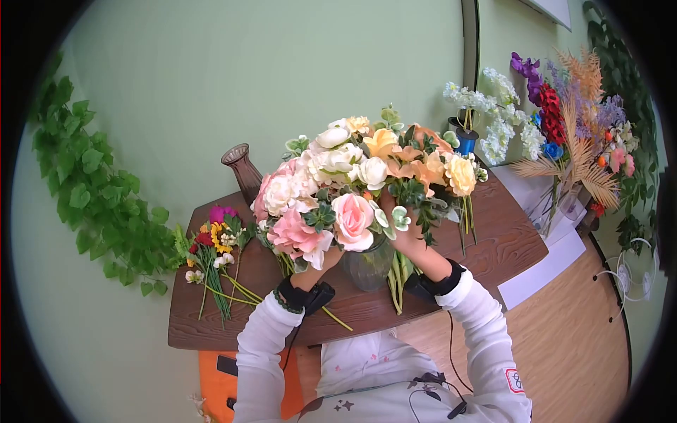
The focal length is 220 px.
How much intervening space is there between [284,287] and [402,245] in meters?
0.190

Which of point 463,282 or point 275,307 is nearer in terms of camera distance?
point 463,282

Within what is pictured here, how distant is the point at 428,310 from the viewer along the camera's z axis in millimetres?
404

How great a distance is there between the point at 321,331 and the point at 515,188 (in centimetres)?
102.9

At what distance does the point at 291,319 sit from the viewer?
0.321 m

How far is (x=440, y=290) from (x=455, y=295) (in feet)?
0.089

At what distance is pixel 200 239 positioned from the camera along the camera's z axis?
0.567 meters

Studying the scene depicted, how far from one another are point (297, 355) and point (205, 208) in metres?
0.895

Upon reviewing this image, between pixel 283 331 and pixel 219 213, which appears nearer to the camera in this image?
pixel 283 331

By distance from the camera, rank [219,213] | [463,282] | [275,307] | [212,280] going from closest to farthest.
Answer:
[463,282] → [275,307] → [212,280] → [219,213]

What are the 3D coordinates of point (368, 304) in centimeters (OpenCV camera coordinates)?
(5.8, 18.3, 45.2)

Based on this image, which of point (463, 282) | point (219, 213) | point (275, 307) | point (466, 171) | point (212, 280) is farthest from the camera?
point (219, 213)

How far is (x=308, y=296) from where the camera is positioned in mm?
354

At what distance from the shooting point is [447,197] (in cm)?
22.2

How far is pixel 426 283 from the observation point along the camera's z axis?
0.322 meters

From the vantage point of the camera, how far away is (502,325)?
9.97 inches

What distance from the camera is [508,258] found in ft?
1.426

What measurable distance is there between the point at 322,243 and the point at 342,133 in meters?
0.128

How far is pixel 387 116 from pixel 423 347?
1.108 metres

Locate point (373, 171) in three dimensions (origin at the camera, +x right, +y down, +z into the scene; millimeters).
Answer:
(32, -52, 223)

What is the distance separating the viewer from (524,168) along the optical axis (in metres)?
0.596

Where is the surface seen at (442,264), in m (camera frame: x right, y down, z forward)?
(0.146, 0.063, 0.288)

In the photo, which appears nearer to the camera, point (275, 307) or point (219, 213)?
point (275, 307)
